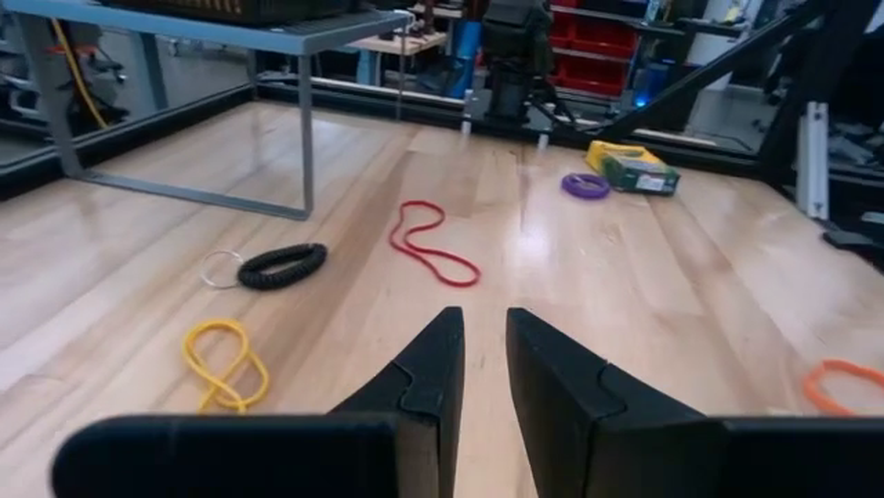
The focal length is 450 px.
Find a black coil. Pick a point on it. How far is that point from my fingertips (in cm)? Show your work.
Where the fingertips would meet: pixel (487, 331), depth ≈ 11.0 cm
Black coil: pixel (305, 255), depth ≈ 31.0 cm
Forward = object depth − fingertip depth = 31.0 − 11.0 = 20.0 cm
Right of the fingertips ≈ -10.7 cm
Down from the fingertips ≈ -1.8 cm
Straight-line distance = √(forward² + right² + down²) = √(20.0² + (-10.7)² + (-1.8)²) = 22.8 cm
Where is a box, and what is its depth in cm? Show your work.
Pixel: (637, 173)
Opposite edges: (588, 163), (678, 174)
Apparent size = √((678 − 588)² + (174 − 163)²) = 91 px
Physical size ≈ 10.4 cm
Depth = focal length × physical size / apparent size = 450 × 10.4 / 91 = 51.4 cm
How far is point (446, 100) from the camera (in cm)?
68.7
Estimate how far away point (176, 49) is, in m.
3.359
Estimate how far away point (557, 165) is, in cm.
55.1
